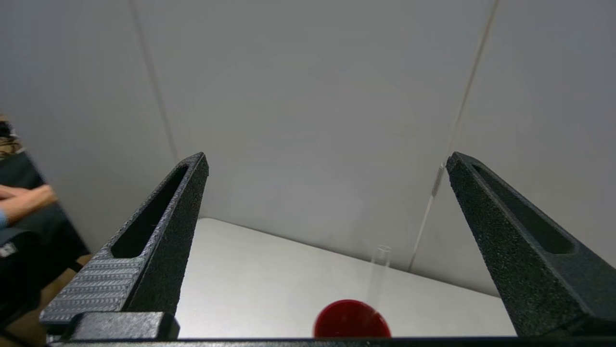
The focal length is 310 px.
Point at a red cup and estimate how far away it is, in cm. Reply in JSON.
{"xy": [347, 319], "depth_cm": 36.7}
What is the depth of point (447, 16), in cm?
30.2
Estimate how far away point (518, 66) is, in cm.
30.3
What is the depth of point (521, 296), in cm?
8.0
